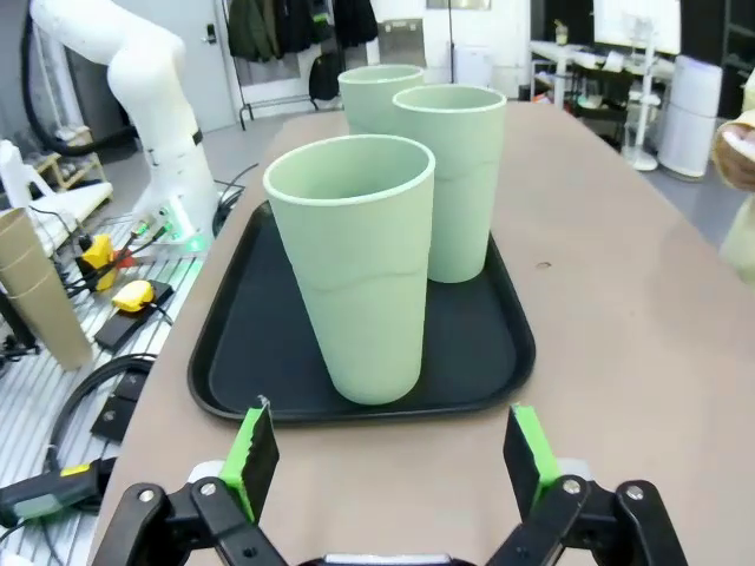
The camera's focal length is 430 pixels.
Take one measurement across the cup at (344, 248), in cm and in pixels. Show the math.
Physical size: about 16.3 cm
Edges: (336, 388), (351, 136)
Size in the image = sqrt((351 - 336)^2 + (388 - 136)^2) = 252 px
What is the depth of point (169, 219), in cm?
72.1
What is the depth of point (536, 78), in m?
2.898
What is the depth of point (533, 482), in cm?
10.9
